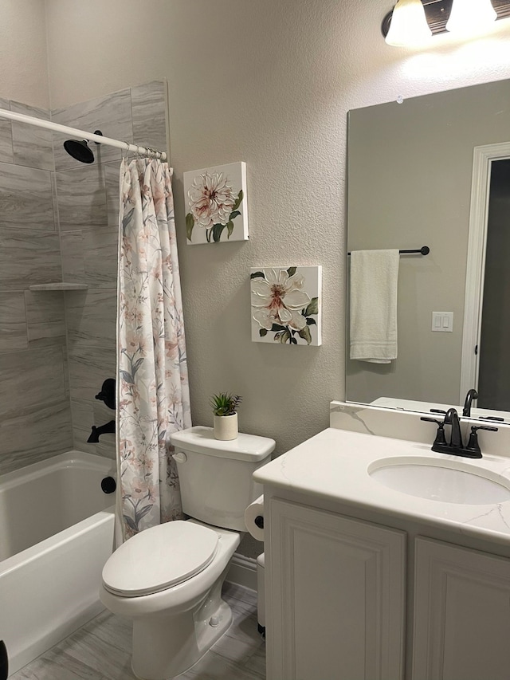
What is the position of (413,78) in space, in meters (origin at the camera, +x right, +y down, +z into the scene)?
(0.51, -0.85, 1.63)

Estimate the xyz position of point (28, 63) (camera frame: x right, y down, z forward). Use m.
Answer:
(-1.13, -1.38, 2.52)

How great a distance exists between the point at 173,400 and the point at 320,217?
39.0 inches

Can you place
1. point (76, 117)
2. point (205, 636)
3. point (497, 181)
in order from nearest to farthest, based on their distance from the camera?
1. point (497, 181)
2. point (205, 636)
3. point (76, 117)

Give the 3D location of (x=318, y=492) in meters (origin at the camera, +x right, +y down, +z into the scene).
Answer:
(0.17, 0.40, 1.34)

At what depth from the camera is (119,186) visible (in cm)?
212

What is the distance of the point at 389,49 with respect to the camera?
1660 millimetres

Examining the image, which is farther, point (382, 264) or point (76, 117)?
point (76, 117)

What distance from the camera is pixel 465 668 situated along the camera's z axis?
3.91ft

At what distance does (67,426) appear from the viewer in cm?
278

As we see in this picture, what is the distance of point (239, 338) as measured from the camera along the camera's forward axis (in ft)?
7.03

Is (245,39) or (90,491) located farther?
(90,491)

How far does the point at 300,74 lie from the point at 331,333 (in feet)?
3.15

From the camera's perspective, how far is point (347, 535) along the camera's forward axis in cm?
134

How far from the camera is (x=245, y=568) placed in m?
2.24

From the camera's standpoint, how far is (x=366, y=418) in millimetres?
1830

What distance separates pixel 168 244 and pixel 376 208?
892 mm

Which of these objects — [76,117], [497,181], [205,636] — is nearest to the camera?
[497,181]

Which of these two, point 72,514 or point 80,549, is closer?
point 80,549

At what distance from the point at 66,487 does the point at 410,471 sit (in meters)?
1.86

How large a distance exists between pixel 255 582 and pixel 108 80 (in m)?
2.40

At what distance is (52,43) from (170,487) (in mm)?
2288

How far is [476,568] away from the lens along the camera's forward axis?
115 cm
